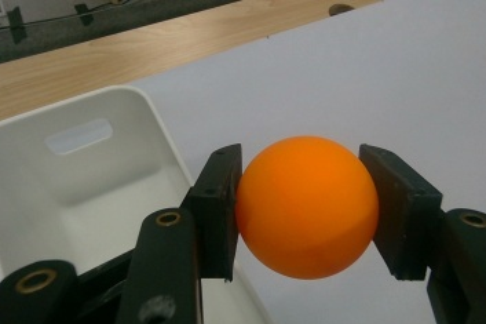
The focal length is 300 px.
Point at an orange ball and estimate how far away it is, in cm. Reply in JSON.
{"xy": [307, 207], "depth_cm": 8.0}
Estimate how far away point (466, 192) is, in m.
0.30
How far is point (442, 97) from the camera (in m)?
0.36
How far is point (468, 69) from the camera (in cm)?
38.7
